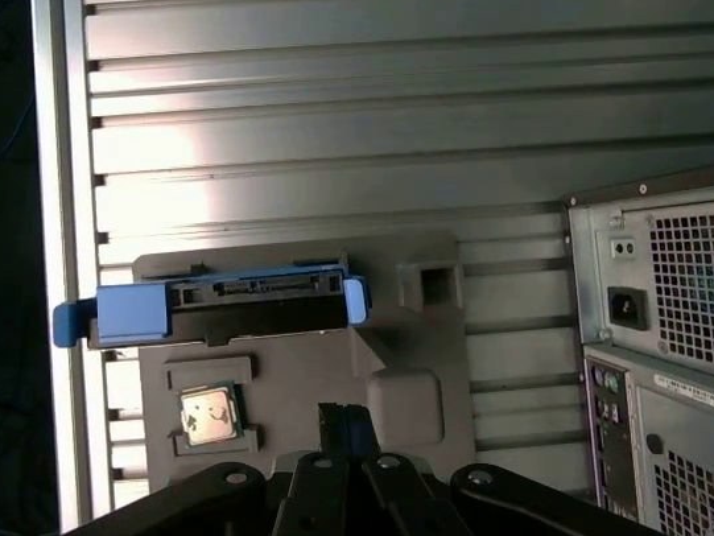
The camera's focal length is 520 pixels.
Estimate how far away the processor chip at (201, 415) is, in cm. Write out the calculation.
Actual size: about 3.6 cm
Endpoints: (181, 418), (237, 411)
Size in the image = sqrt((237 - 181)^2 + (418 - 411)^2) = 56 px
Distance from the camera = focal length * actual size / size in the image = 520 * 3.6 / 56 = 33.4 cm
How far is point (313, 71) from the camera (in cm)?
36.2
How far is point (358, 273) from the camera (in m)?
0.35
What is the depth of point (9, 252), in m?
1.16
